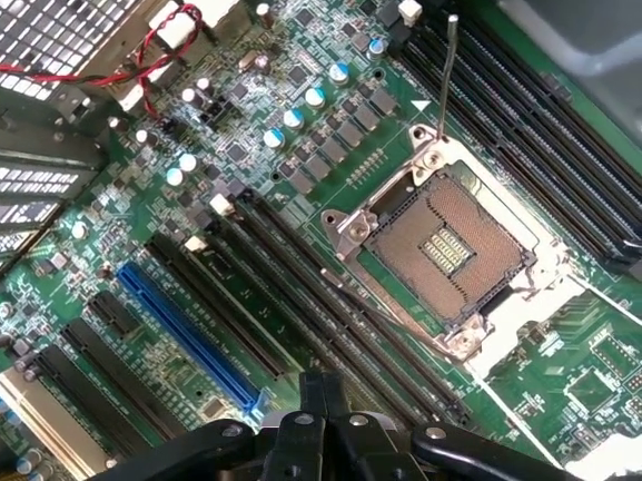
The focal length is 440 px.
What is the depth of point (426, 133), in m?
0.20
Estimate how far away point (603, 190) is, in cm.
19.0
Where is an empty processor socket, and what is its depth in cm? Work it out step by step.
Pixel: (447, 248)
Edge pixels: (403, 204), (493, 297)
Size in the image = √((493 - 403)² + (297 - 204)²) = 129 px
Actual size ≈ 5.9 cm
Distance = focal length · actual size / size in the image = 440 · 5.9 / 129 = 20.1 cm
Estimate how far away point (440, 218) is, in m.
0.20
